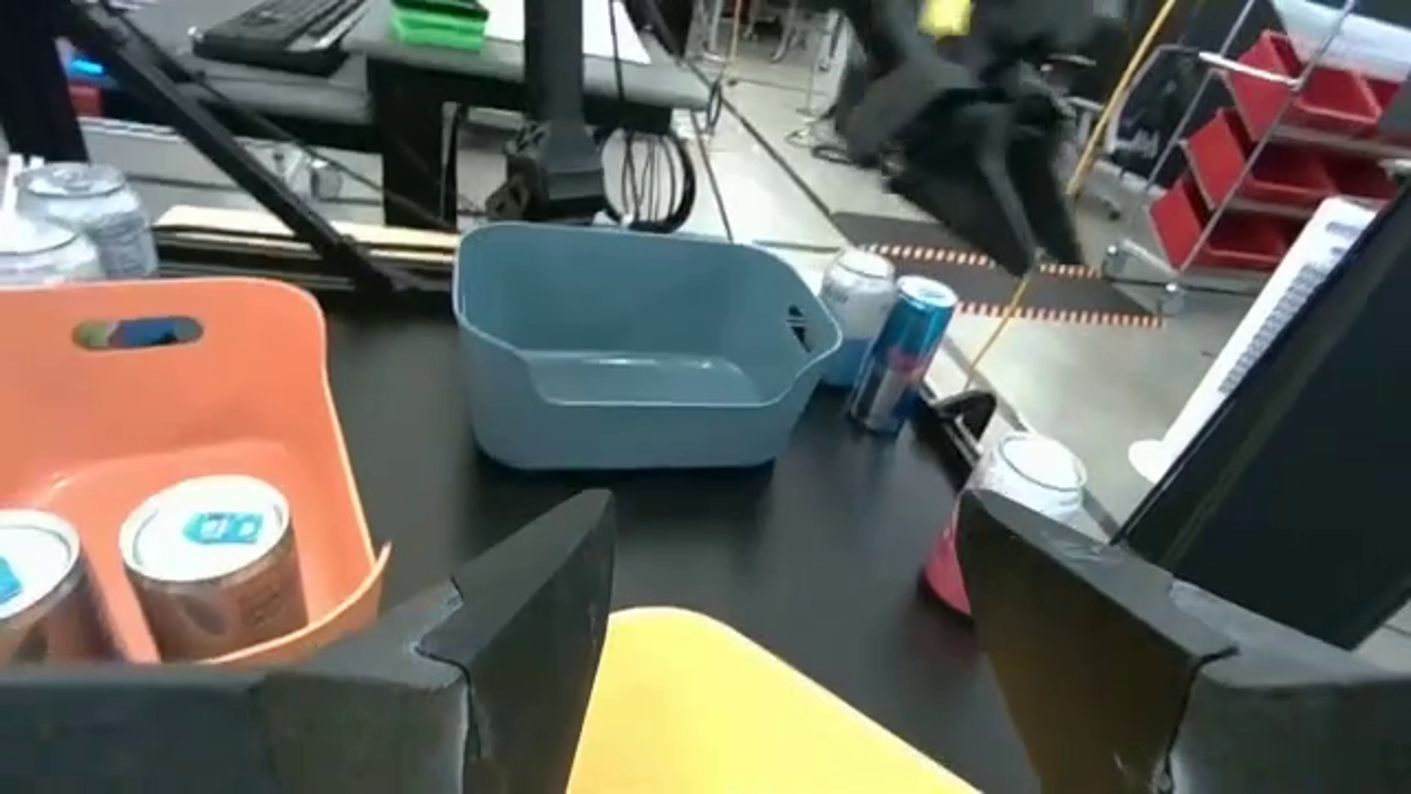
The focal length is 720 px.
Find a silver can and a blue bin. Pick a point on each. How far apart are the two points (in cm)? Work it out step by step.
Silver can: at (856, 287), depth: about 64.2 cm
Blue bin: at (640, 351), depth: about 67.2 cm
Offset across the image: about 20.4 cm
Depth offset = 67.2 - 64.2 = 3.0 cm
Total distance = sqrt(offset across the image^2 + depth offset^2) = sqrt(20.4^2 + 3.0^2) = 20.6 cm
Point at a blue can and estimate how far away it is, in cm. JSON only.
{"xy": [909, 349], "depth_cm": 61.5}
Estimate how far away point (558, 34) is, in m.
0.576
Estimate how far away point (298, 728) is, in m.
0.039
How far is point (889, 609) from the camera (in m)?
0.488
